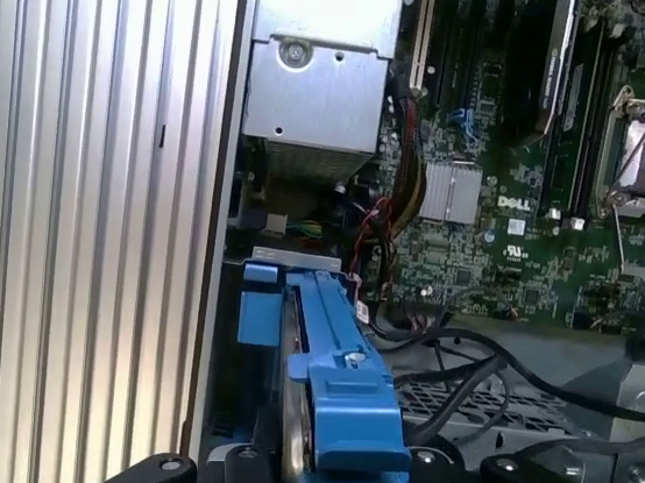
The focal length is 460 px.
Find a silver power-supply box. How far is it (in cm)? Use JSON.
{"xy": [321, 55], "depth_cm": 21.2}
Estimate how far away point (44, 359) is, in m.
0.382
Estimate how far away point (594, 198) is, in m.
0.366
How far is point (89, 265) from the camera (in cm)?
37.6
